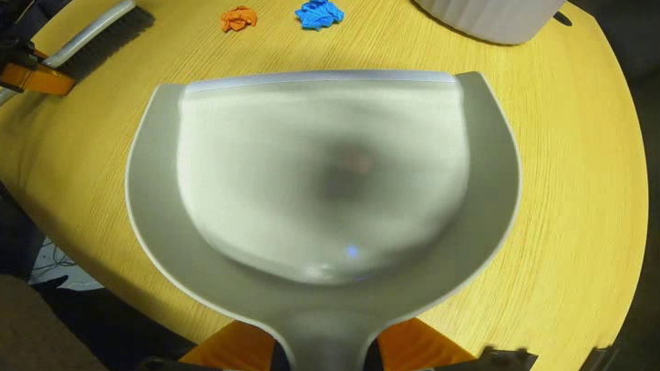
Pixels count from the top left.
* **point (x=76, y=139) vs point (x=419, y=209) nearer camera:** Point (x=419, y=209).
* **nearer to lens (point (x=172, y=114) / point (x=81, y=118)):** Point (x=172, y=114).
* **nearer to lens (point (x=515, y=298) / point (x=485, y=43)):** Point (x=515, y=298).
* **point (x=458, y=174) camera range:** 166 mm.
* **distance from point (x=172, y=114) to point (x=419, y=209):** 174 mm.
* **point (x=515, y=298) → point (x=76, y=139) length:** 458 mm.
